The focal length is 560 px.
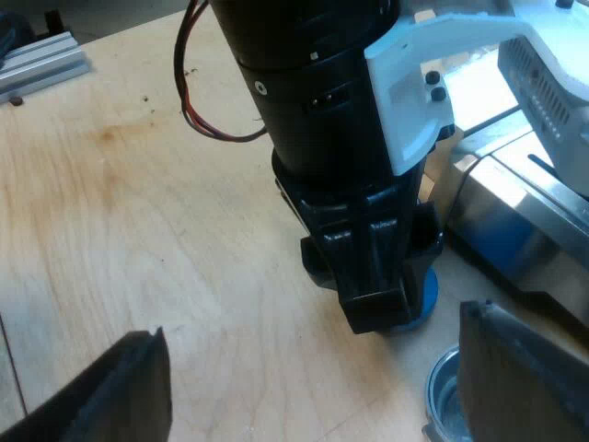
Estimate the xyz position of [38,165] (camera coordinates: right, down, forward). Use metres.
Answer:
(-0.187, -0.046, 0.400)

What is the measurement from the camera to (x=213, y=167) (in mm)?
386

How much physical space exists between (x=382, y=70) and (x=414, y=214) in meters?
0.068

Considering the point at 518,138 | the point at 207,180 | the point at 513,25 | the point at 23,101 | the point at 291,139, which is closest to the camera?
the point at 513,25

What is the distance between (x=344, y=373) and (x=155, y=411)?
184 millimetres

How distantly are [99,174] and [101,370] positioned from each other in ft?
1.065

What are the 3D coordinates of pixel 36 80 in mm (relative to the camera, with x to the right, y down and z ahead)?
(-217, -123, 462)

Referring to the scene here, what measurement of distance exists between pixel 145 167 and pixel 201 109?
7.1 centimetres

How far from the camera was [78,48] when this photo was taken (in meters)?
0.474

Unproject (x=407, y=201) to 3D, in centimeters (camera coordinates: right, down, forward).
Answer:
(3.7, -1.1, 20.1)

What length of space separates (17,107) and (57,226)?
0.150 m

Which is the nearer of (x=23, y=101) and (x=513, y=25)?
(x=513, y=25)

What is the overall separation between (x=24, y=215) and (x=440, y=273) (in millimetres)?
265

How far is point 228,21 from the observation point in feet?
0.564

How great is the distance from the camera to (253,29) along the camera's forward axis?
0.169 metres

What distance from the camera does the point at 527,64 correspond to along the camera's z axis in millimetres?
184

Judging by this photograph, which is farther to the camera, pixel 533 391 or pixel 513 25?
pixel 513 25

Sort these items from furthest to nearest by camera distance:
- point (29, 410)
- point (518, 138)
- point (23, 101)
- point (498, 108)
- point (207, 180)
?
point (23, 101)
point (207, 180)
point (498, 108)
point (518, 138)
point (29, 410)

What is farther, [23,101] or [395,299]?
[23,101]

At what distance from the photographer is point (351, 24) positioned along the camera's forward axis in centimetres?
16.8

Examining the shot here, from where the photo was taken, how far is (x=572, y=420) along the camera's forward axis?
73 millimetres

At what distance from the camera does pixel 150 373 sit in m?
0.101

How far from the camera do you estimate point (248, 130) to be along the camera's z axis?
0.410 m
